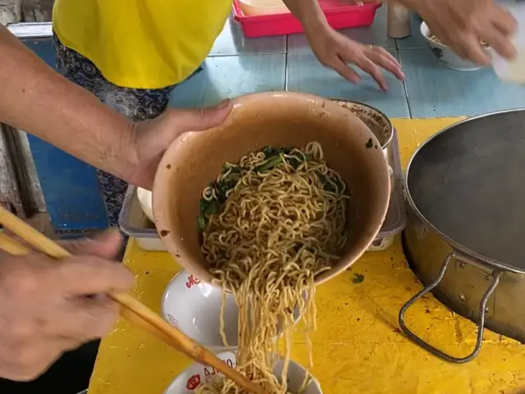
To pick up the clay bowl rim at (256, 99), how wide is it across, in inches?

8.9

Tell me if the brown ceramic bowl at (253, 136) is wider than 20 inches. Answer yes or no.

No

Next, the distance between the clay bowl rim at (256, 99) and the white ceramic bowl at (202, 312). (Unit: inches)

9.2

